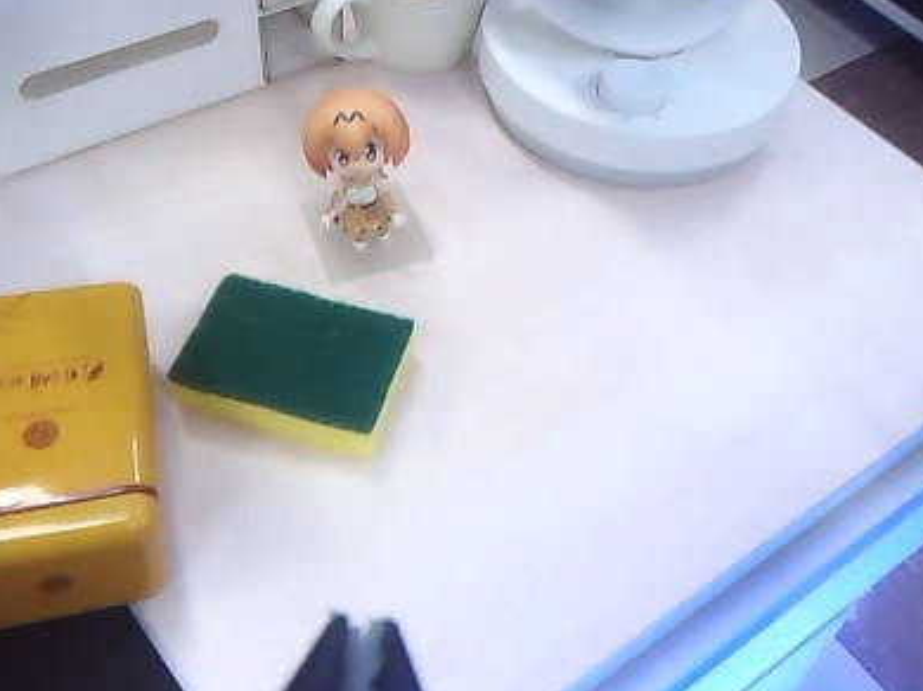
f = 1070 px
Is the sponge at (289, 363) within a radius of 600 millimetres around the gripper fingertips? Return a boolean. true
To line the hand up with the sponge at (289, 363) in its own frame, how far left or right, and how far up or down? 81 millimetres to the left, 240 millimetres down
